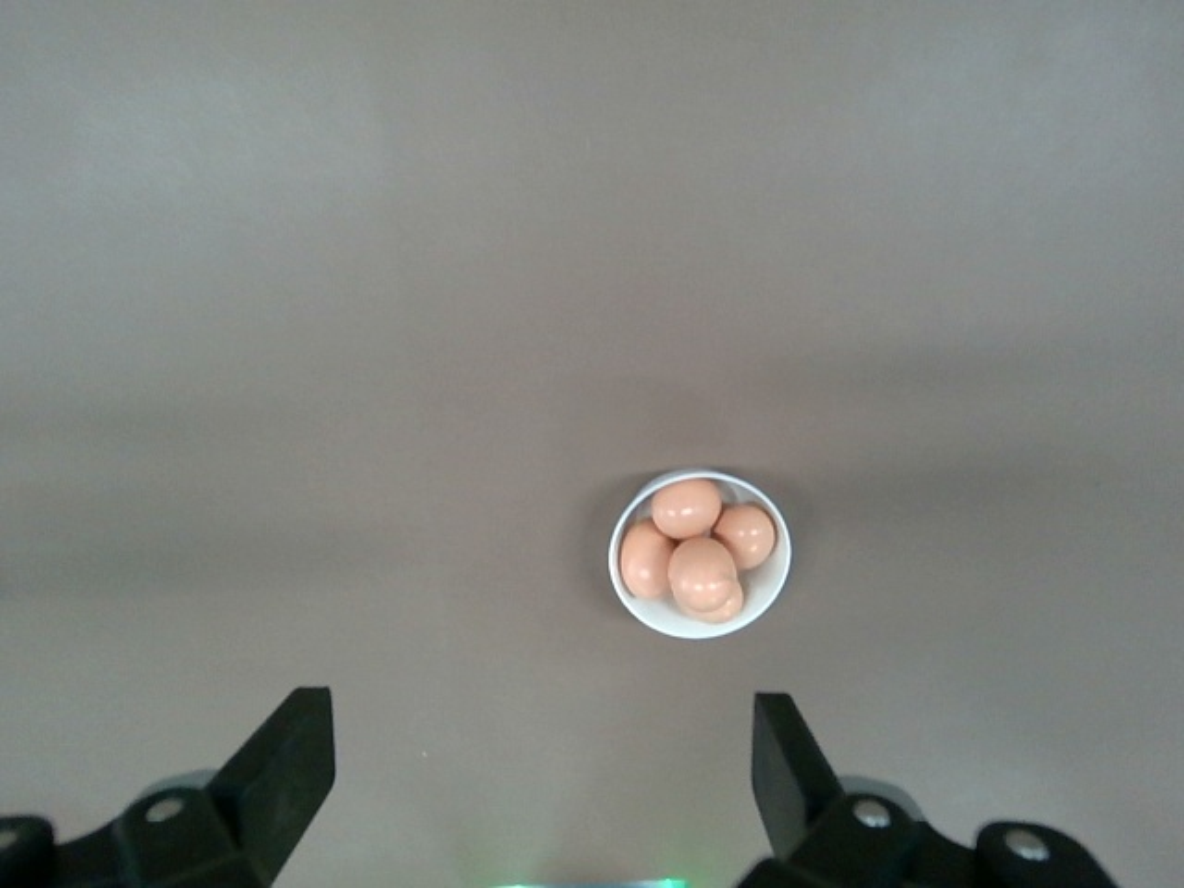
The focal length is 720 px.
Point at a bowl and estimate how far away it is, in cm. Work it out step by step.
Location: (763, 583)
Edge pixels: (609, 555), (790, 555)
Span in the image = 790 − 609 = 181 px
Physical span ≈ 12.0 cm
Distance = focal length × physical span / span in the image = 720 × 12.0 / 181 = 47.7 cm
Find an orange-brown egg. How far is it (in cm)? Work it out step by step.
Location: (746, 531)
Edge pixels: (727, 507), (765, 557)
Span in the image = √((765 − 727)² + (557 − 507)²) = 63 px
Physical span ≈ 4.1 cm
Distance = focal length × physical span / span in the image = 720 × 4.1 / 63 = 46.9 cm
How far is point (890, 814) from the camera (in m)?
0.10
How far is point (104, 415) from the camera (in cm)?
48.8
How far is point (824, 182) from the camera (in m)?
0.44
